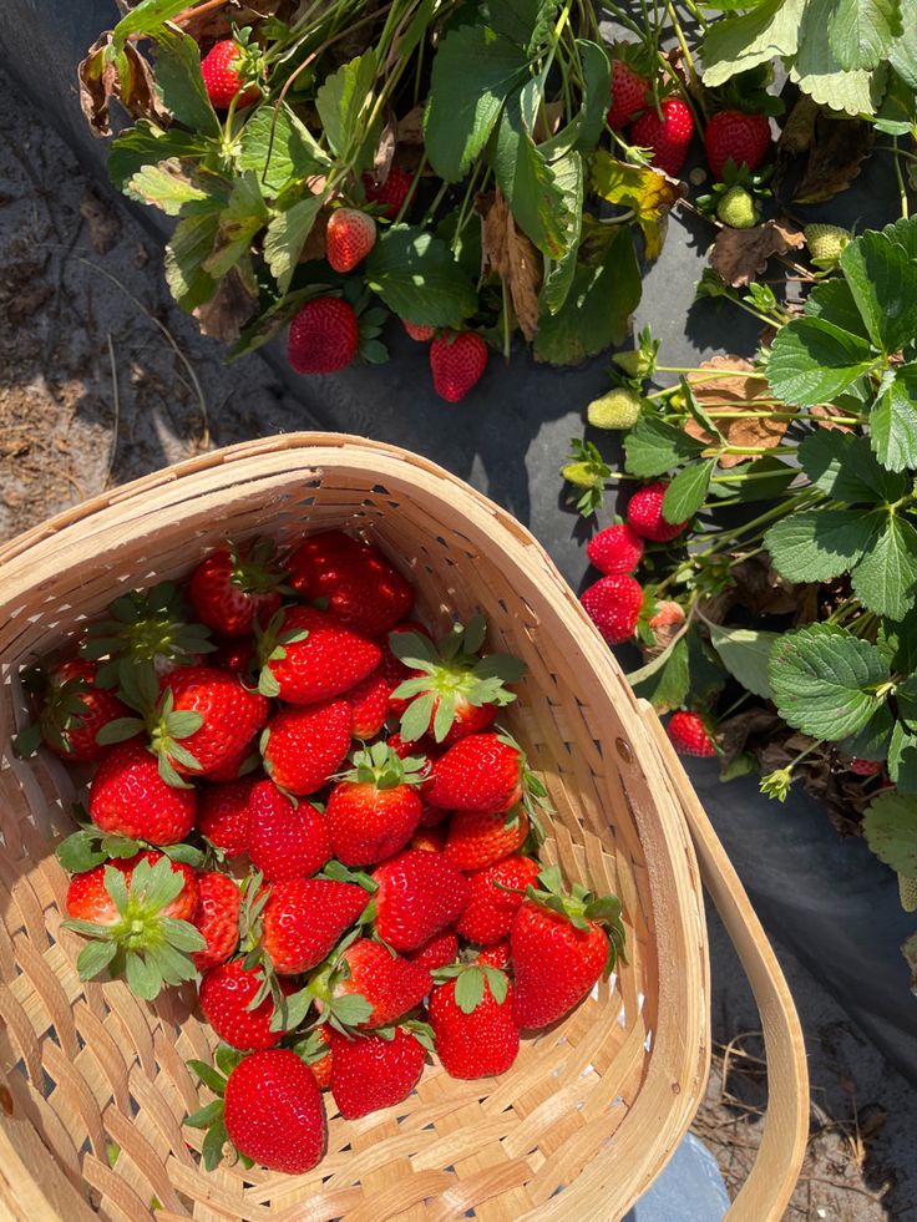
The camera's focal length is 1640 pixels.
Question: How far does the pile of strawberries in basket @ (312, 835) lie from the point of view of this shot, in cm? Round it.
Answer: The camera is 56 centimetres from the pile of strawberries in basket @ (312, 835).

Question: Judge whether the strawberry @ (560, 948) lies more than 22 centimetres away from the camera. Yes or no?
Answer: yes

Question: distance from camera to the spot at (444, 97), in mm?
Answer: That's 546 millimetres.

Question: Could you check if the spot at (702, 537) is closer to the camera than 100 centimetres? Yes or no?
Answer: yes

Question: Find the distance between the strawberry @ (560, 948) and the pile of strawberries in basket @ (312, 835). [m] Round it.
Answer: It's about 0.09 metres.

